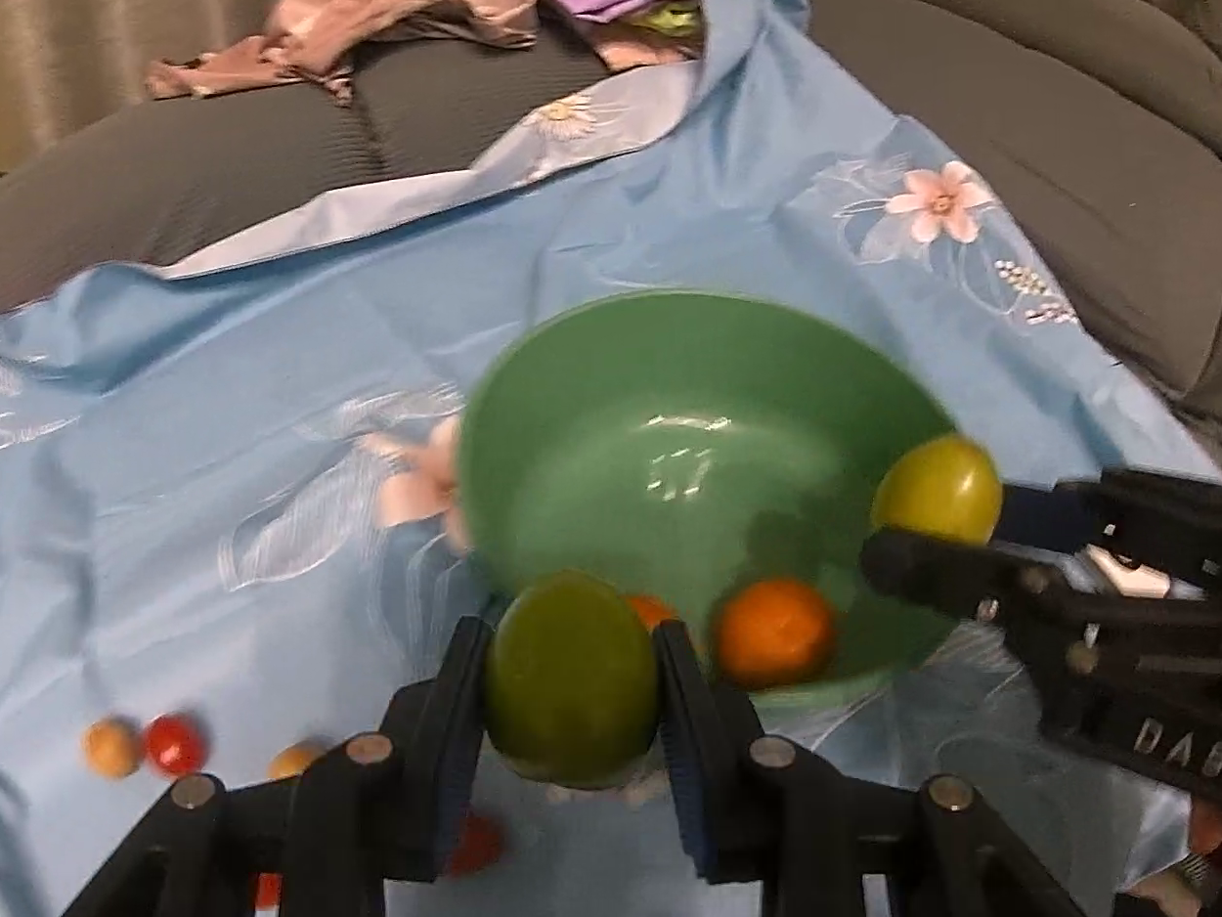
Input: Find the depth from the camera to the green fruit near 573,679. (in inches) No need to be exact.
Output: 4 in, roughly.
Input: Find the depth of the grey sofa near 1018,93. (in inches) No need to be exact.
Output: 18 in, roughly.
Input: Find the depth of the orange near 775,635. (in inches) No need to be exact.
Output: 8 in, roughly.
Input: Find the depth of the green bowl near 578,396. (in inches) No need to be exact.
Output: 11 in, roughly.
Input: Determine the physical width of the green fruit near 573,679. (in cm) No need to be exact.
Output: Best guess: 3 cm.
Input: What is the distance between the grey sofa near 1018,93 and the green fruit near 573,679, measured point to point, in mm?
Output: That's roughly 843 mm.
